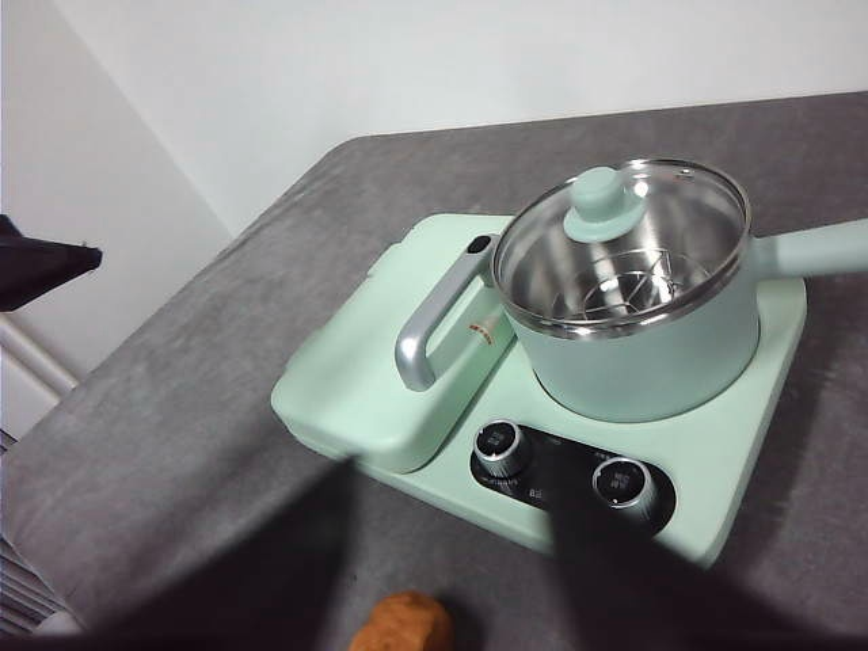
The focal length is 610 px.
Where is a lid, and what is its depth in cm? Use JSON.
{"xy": [621, 250], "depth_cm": 38.2}
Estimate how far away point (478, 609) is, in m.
0.40
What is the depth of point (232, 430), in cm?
63.7
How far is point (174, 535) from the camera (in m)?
0.56
